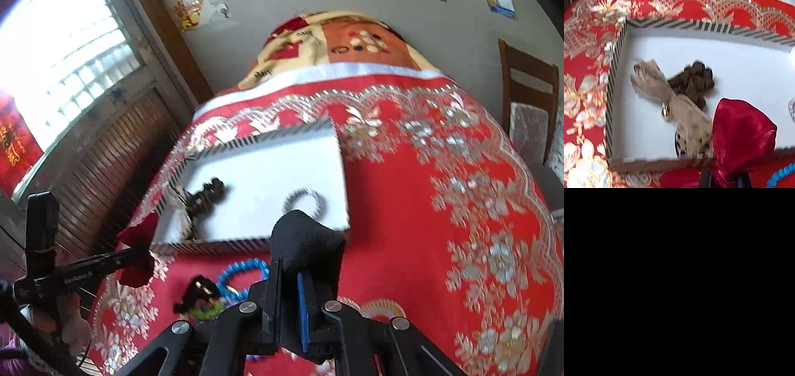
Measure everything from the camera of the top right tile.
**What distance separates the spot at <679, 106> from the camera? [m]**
0.214 m.

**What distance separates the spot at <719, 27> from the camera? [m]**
0.330 m.

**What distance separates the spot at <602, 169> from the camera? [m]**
0.193 m.

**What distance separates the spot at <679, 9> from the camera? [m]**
0.386 m.

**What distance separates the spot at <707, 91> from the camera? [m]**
0.271 m.

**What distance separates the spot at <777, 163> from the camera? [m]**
0.215 m.

